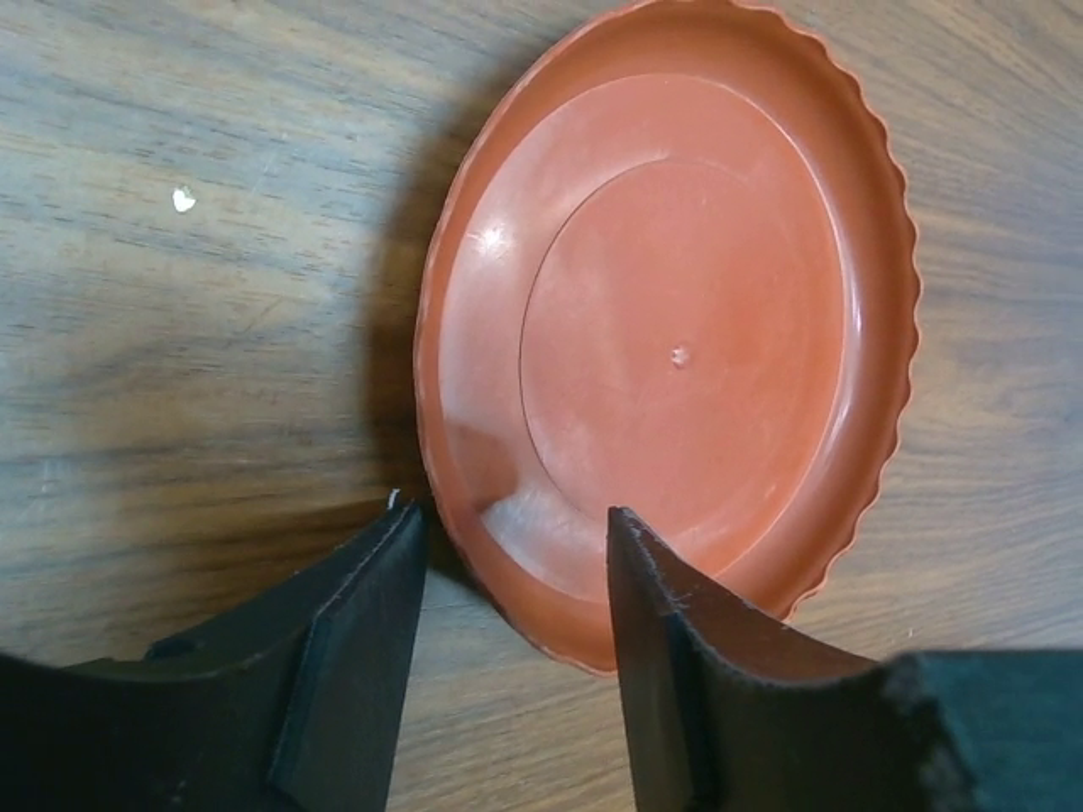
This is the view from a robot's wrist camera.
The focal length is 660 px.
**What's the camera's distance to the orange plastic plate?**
about 18 centimeters

